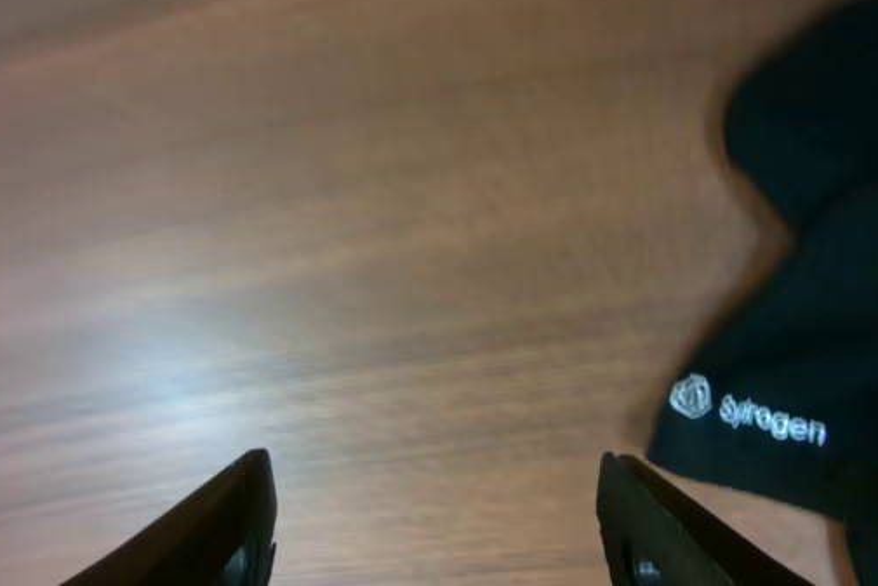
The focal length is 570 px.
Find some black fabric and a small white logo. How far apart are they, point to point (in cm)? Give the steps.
Black fabric: pixel (864, 345), depth ≈ 23.9 cm
Small white logo: pixel (691, 395), depth ≈ 23.7 cm
Gap across the image ≈ 7.9 cm
Depth gap = 23.9 - 23.7 = 0.2 cm
Distance = sqrt(gap across the image^2 + depth gap^2) = sqrt(7.9^2 + 0.2^2) = 7.9 cm
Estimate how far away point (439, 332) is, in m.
0.277
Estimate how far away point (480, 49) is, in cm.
29.5
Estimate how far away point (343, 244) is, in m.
0.292
